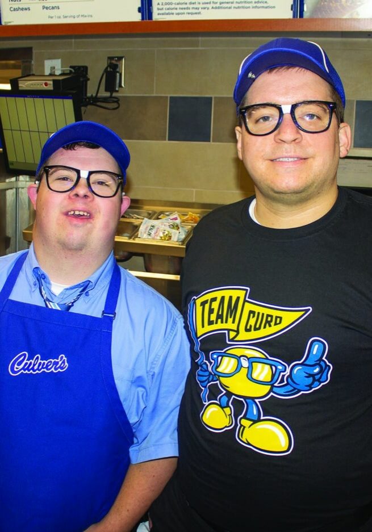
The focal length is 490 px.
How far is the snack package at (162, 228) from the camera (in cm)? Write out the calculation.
Edge pixels: (139, 226), (187, 231)
True size: about 22.9 cm
Apparent size = sqrt((187 - 139)^2 + (231 - 226)^2) = 48 px
Distance = focal length * true size / apparent size = 490 * 22.9 / 48 = 233.8 cm
